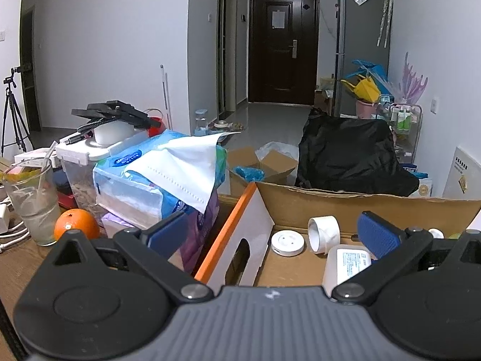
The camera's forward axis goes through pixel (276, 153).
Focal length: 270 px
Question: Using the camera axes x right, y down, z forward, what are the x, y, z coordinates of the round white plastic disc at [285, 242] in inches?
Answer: (0.6, 4.6, 12.3)

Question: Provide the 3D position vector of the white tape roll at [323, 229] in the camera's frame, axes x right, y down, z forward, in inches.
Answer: (2.2, 3.7, 11.4)

